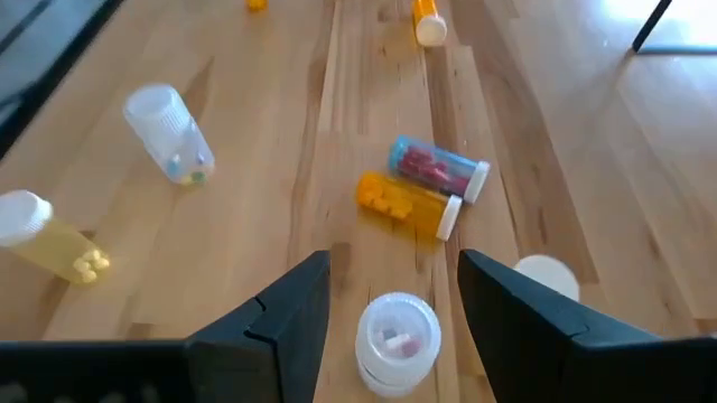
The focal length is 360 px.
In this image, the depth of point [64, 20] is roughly 36.1 centimeters.
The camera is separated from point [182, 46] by 33.8 centimeters.
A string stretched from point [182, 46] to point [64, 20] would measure 13.8 centimeters.
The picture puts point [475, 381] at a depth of 18.0 centimeters.
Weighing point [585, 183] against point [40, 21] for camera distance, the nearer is point [585, 183].
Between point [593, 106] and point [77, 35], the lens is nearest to point [593, 106].
